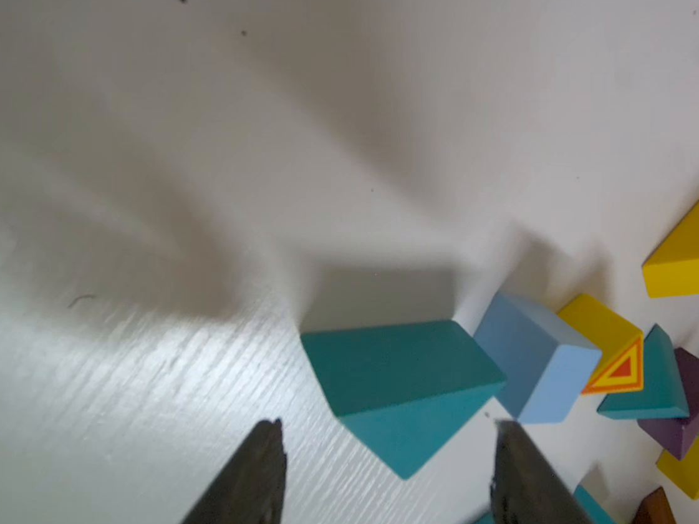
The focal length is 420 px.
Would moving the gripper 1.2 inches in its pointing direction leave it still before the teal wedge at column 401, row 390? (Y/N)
N
